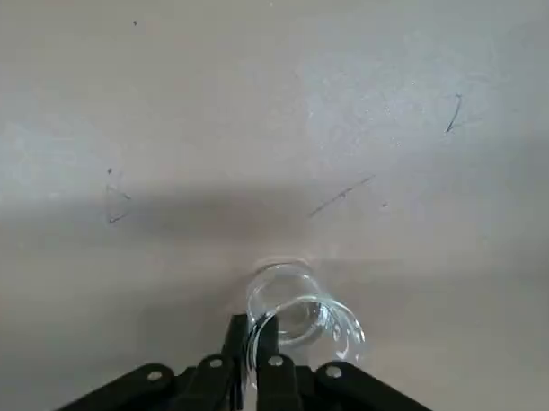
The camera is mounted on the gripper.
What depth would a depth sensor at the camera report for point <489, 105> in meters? Roughly 0.183 m from the viewpoint.
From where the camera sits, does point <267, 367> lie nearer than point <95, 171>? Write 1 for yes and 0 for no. 1
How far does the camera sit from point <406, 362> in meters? It's about 0.202 m away.
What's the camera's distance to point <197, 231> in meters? It's 0.199 m away.
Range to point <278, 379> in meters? Close to 0.099 m.
